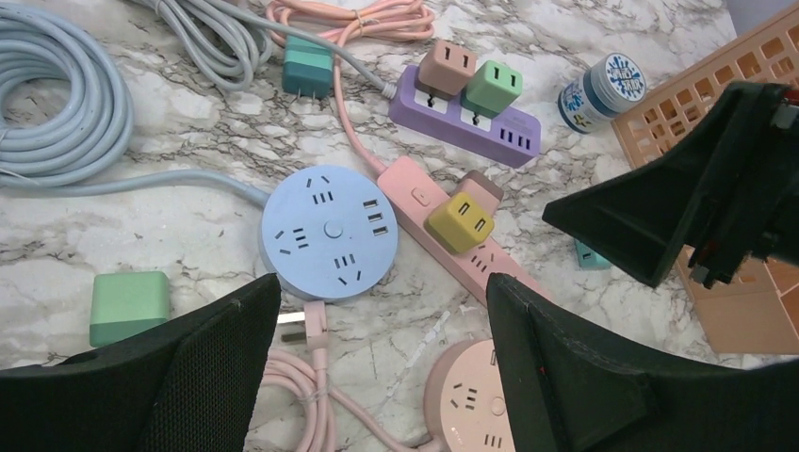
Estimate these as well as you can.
Asked to hand over the left-hand one of the two as seen in the picture, which would you give, the blue round socket hub or the green plug cube at <492, 89>? -> The blue round socket hub
Measuring distance in pixels from the image's bottom edge, which of the pink power strip at <415, 193> or the green plug cube at <492, 89> is closer? -> The pink power strip
Would a block dropped immediately to the image-left of the purple power strip at <503, 138> crowd the space between the purple power strip at <503, 138> and the blue round socket hub? -> Yes
Scrolling through this picture from its lower end, which of the purple power strip at <503, 138> or the blue round socket hub do you come across first? -> The blue round socket hub
